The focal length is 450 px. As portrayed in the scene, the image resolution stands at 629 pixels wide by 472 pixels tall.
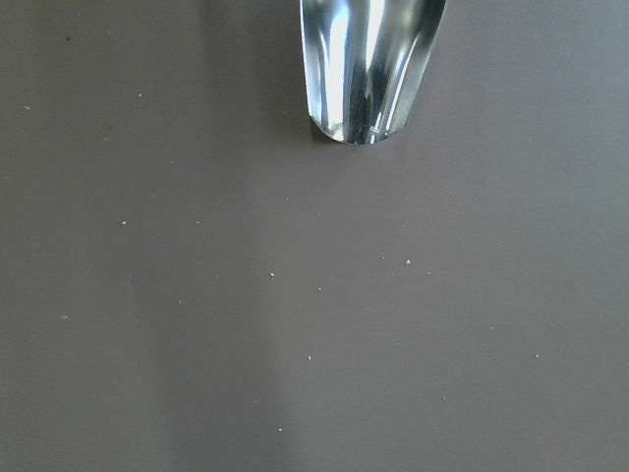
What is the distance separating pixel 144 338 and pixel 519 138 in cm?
31.8

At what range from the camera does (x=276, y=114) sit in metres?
0.337

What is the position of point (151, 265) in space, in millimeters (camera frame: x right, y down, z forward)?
(-123, 24, 343)

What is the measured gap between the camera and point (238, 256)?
34.2 centimetres

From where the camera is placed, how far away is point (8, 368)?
34.7cm

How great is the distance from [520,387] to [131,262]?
0.309 metres

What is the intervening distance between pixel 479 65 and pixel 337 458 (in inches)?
12.36

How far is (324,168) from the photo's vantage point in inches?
13.33

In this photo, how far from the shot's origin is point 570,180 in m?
0.337

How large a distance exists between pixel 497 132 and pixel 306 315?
0.647 feet

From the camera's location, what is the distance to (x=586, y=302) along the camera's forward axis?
0.341 m

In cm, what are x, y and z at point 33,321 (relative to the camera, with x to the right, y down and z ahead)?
(-21.4, 6.6, 34.5)

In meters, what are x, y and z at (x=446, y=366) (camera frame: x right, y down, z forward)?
(0.099, 0.100, 0.344)

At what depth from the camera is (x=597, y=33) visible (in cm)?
33.2

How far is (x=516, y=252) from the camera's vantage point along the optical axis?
34.0 cm

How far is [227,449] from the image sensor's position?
0.348 metres

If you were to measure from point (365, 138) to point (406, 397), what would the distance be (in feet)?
0.648

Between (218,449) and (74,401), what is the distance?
0.117 m
